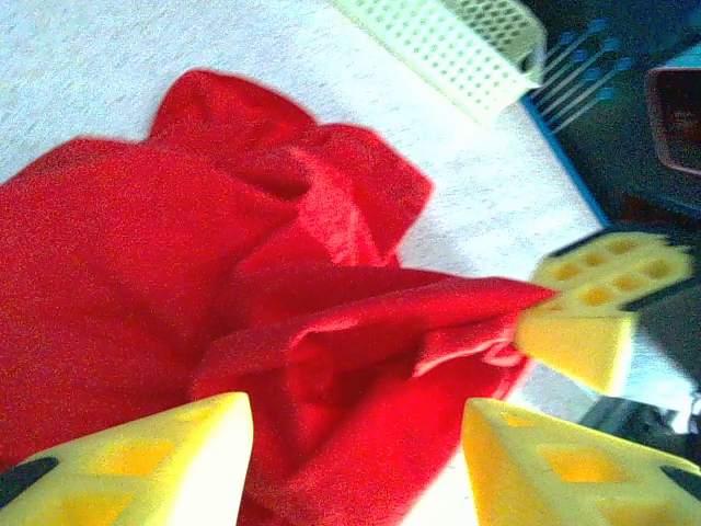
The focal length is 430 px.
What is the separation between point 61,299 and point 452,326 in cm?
17.9

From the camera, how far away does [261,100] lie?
1.212ft

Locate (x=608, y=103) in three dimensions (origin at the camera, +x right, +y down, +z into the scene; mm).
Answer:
(392, -241, 641)

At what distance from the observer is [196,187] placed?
225 millimetres

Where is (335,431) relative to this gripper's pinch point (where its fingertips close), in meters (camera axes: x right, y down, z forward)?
(-0.007, 0.030, 0.070)

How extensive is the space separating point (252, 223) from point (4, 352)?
0.416 feet

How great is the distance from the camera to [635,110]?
617 millimetres

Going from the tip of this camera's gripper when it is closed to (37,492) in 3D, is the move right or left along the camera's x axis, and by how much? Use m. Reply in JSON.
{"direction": "left", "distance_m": 0.044}

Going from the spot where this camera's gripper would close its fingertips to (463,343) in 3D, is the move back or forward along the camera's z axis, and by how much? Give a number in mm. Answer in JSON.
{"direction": "forward", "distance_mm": 59}

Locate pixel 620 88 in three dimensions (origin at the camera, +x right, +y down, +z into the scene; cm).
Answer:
(40.0, -25.8, 62.5)

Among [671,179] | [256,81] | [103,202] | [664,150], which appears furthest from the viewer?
[671,179]

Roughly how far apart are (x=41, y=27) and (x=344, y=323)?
334mm

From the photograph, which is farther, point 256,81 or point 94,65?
point 256,81

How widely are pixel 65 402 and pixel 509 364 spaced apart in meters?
0.195

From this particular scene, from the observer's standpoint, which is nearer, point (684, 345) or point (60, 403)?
point (684, 345)

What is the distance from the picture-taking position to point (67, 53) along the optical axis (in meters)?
0.310

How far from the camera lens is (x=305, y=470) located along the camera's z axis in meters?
0.154

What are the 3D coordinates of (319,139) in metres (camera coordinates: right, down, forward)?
(-0.026, -0.102, 0.355)

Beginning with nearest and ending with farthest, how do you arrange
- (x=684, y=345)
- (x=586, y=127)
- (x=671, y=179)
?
(x=684, y=345), (x=671, y=179), (x=586, y=127)

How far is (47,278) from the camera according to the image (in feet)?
0.646

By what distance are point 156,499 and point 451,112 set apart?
574 mm

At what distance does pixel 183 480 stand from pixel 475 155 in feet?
1.775

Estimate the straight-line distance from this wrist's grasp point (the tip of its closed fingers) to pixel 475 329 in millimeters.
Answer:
75

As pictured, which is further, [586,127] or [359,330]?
[586,127]

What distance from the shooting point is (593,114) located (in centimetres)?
66.0

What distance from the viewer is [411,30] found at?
20.33 inches

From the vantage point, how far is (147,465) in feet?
0.238
